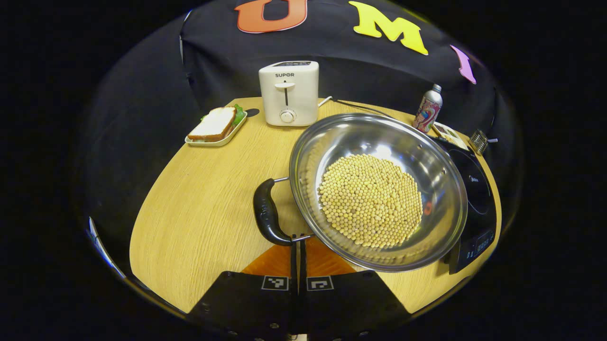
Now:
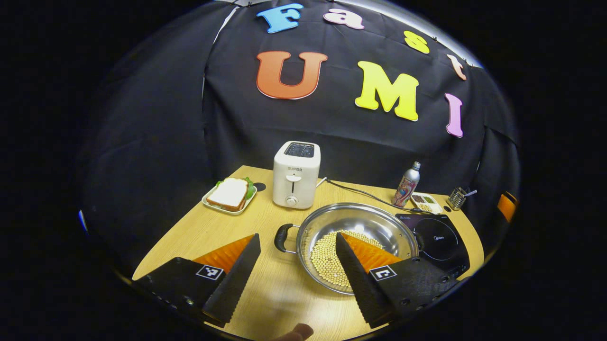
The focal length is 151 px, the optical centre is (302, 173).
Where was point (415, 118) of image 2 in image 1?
[425, 52]
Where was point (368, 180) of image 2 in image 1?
[382, 107]
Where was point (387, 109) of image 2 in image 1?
[392, 39]
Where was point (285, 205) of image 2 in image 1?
[281, 123]
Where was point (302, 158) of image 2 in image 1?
[295, 66]
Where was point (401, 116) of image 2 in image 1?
[409, 47]
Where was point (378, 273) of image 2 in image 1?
on the gripper
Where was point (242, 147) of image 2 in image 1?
[232, 84]
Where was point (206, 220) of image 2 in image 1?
[188, 161]
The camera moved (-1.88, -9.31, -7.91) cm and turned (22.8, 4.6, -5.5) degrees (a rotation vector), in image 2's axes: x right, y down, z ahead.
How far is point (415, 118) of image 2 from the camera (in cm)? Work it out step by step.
Same point in image 1: (425, 52)
Lens distortion: too large to triangulate
Depth by eye ≈ 54.4 cm
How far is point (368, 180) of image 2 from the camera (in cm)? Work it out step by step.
Same point in image 1: (382, 107)
Lens distortion: too large to triangulate
Depth by eye ≈ 71.5 cm
